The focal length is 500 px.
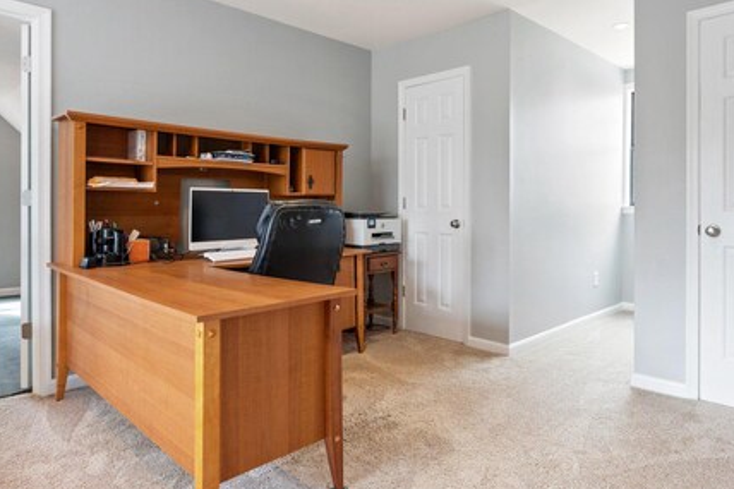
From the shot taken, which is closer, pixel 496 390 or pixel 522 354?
pixel 496 390

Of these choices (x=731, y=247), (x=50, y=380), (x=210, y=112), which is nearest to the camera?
(x=731, y=247)

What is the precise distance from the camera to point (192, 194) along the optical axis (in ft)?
11.0

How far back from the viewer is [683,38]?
2650 mm

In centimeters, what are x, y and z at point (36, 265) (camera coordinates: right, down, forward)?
(-186, 11, 303)

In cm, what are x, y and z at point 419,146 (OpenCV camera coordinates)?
(45, -84, 420)

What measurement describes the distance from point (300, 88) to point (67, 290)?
2277mm

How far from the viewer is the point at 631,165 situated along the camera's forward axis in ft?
16.5

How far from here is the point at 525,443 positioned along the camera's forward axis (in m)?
2.28

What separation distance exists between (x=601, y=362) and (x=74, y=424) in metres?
3.14

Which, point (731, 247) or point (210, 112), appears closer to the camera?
point (731, 247)

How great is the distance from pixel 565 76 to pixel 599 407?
2.77 metres

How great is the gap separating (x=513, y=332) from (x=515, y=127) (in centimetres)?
151

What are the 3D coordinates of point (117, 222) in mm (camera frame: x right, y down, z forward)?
(-1522, -148, 3233)

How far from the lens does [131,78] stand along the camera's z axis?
327 centimetres

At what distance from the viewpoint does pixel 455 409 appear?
8.79 feet

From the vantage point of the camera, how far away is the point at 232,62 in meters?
3.74

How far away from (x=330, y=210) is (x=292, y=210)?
0.81 ft

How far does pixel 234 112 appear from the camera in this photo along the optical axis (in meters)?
3.78

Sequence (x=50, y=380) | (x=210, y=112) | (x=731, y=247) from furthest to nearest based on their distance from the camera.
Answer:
1. (x=210, y=112)
2. (x=50, y=380)
3. (x=731, y=247)

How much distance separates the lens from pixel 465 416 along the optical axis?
8.50 feet

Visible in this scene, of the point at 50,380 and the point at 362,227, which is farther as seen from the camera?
the point at 362,227

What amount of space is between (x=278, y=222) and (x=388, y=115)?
2451mm
